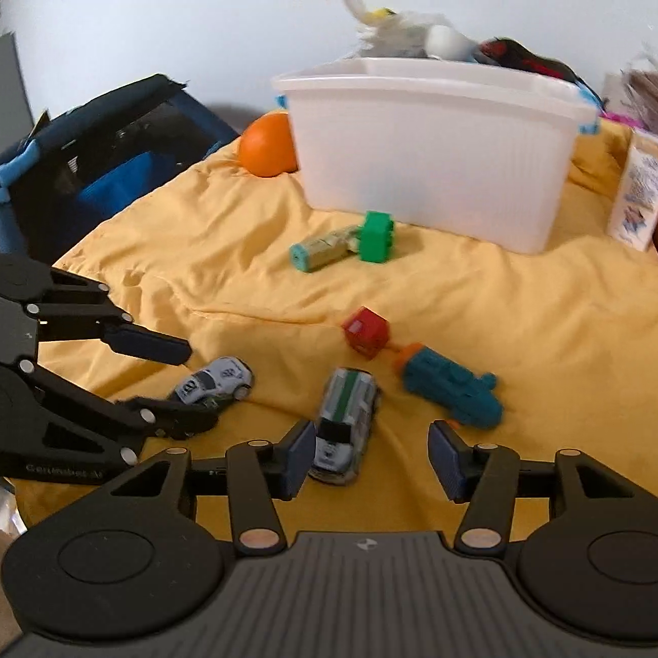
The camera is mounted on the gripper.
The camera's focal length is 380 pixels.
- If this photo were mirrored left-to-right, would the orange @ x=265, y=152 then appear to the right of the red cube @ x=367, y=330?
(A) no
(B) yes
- (B)
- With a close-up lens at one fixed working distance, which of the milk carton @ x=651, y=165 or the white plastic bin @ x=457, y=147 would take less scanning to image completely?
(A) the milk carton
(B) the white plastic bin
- (A)
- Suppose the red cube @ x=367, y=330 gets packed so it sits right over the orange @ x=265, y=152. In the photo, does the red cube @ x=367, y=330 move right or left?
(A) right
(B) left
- (B)
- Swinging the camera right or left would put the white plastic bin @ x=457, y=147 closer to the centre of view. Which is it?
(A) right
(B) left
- (A)
